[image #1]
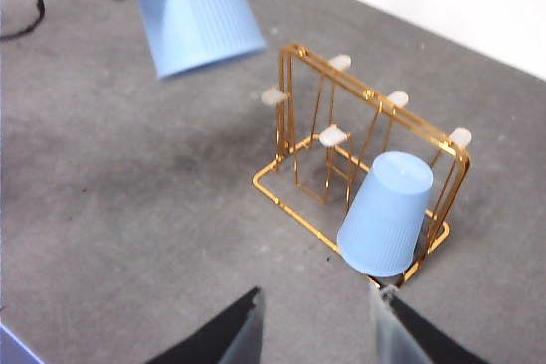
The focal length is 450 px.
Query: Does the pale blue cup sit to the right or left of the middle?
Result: Right
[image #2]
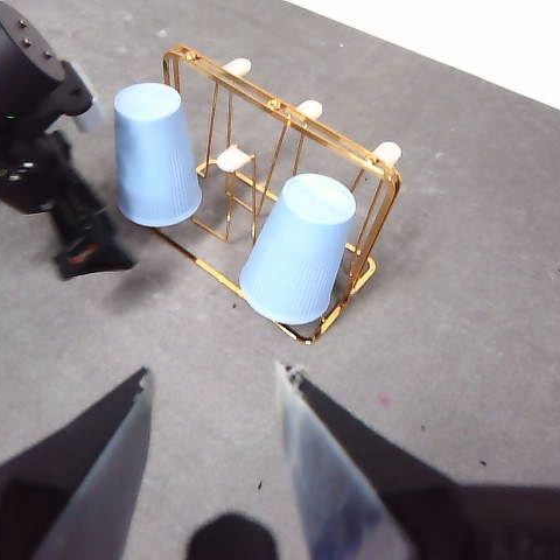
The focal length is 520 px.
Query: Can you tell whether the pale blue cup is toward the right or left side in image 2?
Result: Left
